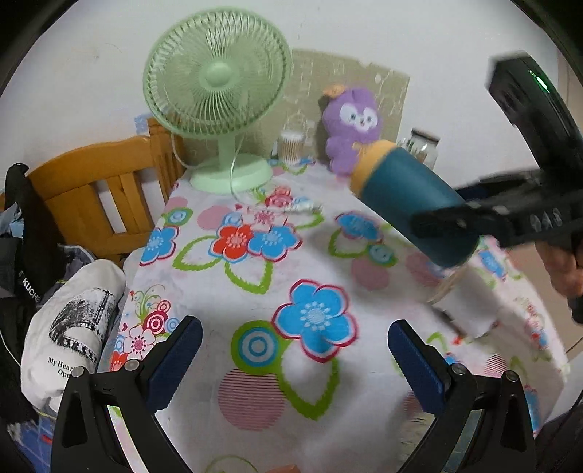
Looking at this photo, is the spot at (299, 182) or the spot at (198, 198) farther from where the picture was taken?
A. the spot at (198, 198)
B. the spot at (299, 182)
B

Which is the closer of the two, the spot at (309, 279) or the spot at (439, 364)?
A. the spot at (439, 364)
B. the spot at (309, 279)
A

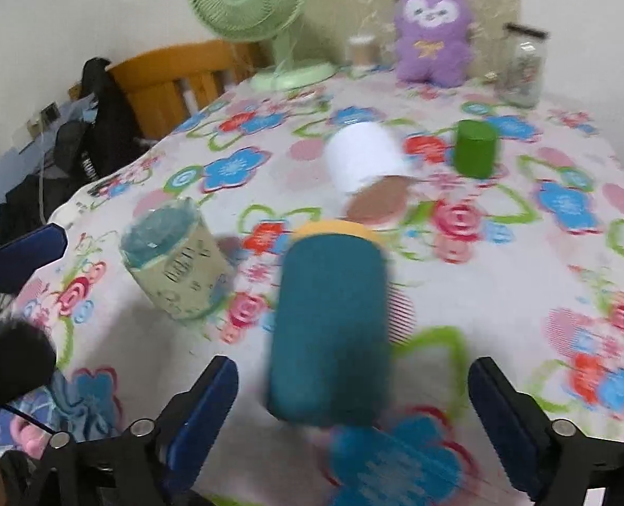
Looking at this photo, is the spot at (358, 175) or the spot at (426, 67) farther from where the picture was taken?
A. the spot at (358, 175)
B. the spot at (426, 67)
B

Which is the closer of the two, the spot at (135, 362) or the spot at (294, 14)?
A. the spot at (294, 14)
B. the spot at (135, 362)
B

